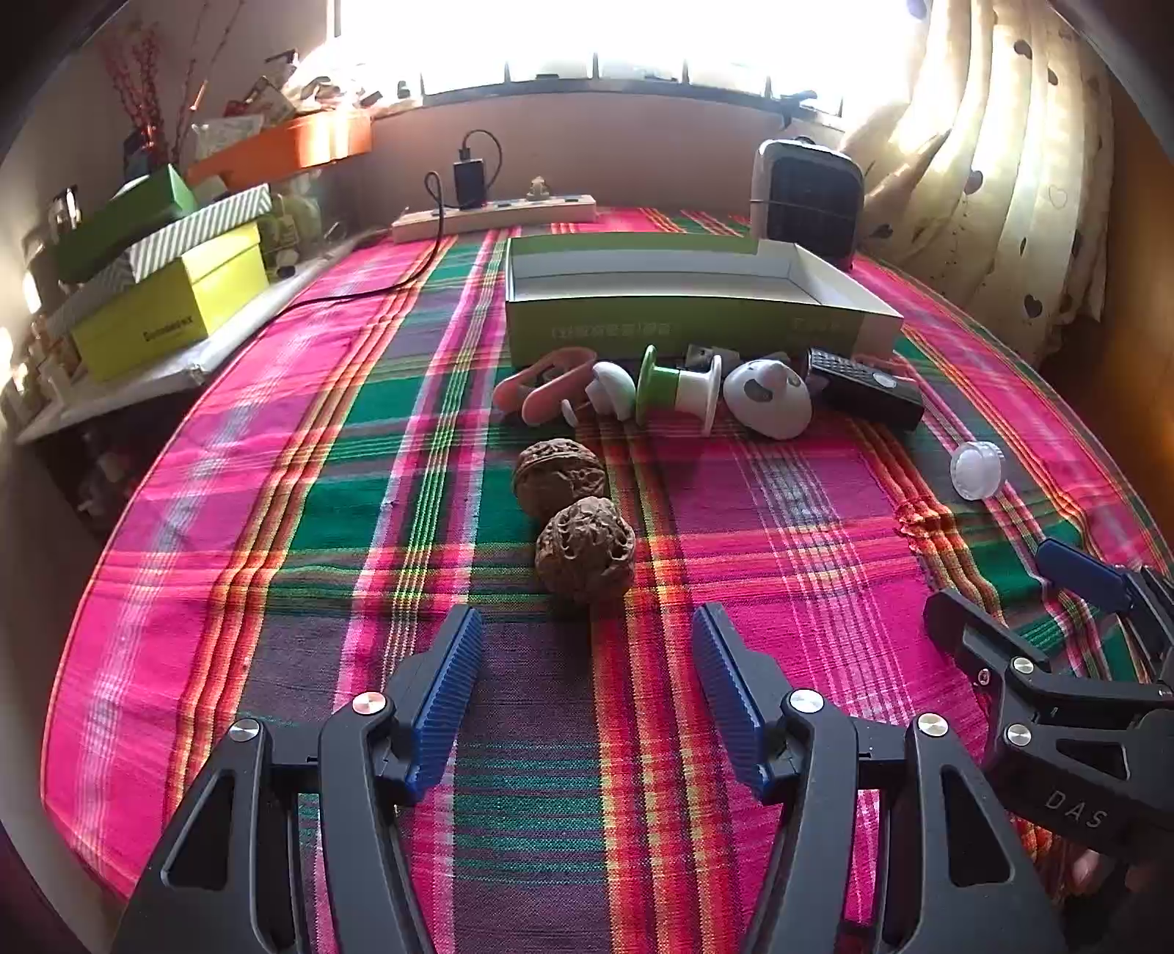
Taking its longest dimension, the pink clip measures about five centimetres.
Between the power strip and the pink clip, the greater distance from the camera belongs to the power strip.
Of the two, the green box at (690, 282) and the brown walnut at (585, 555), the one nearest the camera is the brown walnut.
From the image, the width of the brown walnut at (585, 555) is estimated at three centimetres.
